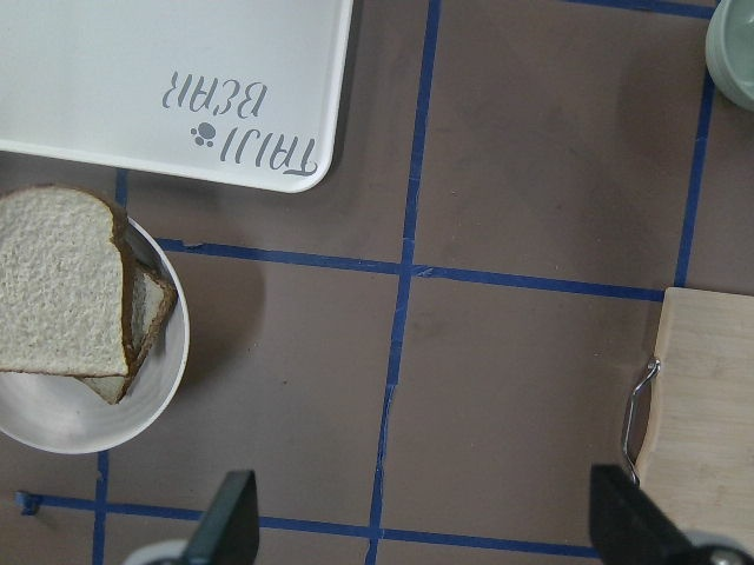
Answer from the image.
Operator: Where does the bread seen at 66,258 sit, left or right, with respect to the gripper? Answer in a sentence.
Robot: In the photo, the bread seen at 66,258 is found to the left of the gripper.
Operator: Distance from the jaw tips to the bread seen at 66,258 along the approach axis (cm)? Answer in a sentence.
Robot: In the gripper's forward direction, the gap from the tips to the bread seen at 66,258 measures 22.5 centimeters.
